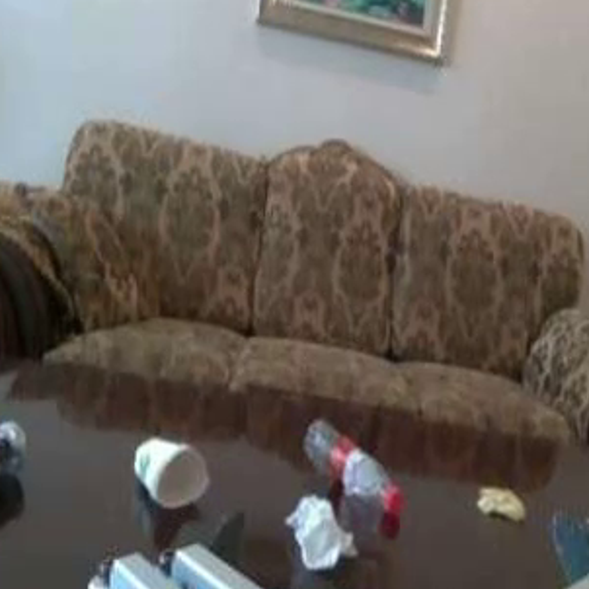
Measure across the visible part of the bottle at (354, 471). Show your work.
Real size ≈ 20.4 cm
Opposite edges: (306, 433), (401, 509)
Size in the image = √((401 − 306)² + (509 − 433)²) = 122 px
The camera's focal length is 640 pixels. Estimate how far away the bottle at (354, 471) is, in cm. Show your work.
Distance = focal length × real size ÷ size in the image = 640 × 20.4 ÷ 122 = 107.0 cm
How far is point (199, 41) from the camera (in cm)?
269.4
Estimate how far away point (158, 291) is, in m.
2.409
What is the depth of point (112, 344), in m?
1.904
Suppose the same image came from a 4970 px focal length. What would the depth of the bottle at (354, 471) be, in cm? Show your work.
Distance = focal length × real size ÷ size in the image = 4970 × 20.4 ÷ 122 = 831.0 cm
